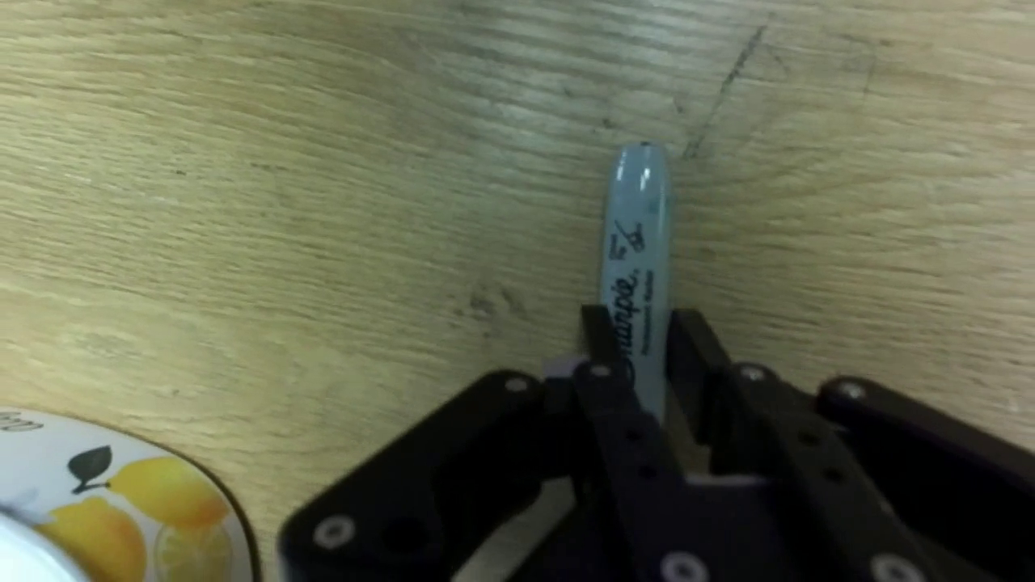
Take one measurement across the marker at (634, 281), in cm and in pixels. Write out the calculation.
True span ≈ 1.9 cm
Endpoints: (601, 281), (668, 281)
Apparent span = 668 - 601 = 67 px
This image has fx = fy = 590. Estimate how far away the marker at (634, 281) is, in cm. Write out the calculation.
Distance from the camera = focal length × true span / apparent span = 590 × 1.9 / 67 = 16.7 cm
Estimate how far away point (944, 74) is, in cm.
16.9
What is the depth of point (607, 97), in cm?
17.9
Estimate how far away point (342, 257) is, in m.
0.19
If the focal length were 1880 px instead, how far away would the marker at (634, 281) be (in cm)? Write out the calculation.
Distance from the camera = focal length × true span / apparent span = 1880 × 1.9 / 67 = 53.3 cm
